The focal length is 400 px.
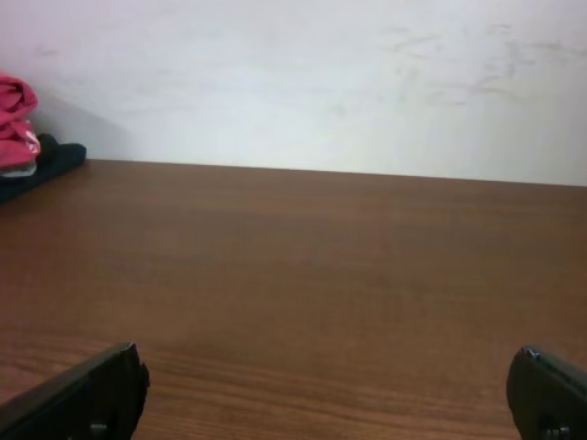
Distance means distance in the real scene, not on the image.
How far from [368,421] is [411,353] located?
69 mm

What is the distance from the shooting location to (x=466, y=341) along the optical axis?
1.027ft

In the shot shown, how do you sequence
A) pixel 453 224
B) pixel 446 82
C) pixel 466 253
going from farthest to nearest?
pixel 446 82 → pixel 453 224 → pixel 466 253

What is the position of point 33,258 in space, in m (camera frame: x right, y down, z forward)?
(-0.280, 0.042, 0.451)

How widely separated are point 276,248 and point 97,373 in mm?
366

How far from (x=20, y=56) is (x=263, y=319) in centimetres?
60.4

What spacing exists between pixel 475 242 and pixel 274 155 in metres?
0.335

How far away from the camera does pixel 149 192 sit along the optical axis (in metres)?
0.587

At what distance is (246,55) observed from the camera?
569 millimetres

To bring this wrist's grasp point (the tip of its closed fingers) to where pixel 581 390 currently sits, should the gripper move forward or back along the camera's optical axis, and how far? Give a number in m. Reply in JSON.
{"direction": "back", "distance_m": 0.029}

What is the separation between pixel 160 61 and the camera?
602mm

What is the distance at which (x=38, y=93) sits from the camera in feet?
2.210

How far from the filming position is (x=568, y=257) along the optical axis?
1.327 feet

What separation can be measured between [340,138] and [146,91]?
310 millimetres

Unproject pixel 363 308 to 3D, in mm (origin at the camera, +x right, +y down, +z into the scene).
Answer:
(64, 80, 355)

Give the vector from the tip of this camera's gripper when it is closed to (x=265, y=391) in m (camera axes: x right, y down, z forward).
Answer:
(-0.027, 0.089, 0.192)

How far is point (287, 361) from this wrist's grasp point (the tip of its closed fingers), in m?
0.228

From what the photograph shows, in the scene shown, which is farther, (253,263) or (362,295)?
(253,263)

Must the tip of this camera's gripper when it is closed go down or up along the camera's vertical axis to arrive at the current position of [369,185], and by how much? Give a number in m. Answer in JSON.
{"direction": "up", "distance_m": 0.086}

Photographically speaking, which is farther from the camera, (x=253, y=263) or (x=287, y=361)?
(x=253, y=263)

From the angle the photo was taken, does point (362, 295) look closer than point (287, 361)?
No

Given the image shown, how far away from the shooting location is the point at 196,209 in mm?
536

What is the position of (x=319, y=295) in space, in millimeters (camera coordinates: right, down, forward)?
(26, 71, 375)

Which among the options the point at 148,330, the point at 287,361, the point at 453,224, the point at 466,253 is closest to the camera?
the point at 287,361

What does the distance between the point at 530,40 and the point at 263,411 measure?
52.5 centimetres

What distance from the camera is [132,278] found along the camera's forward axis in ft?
1.348

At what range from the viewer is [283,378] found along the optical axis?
0.296 meters
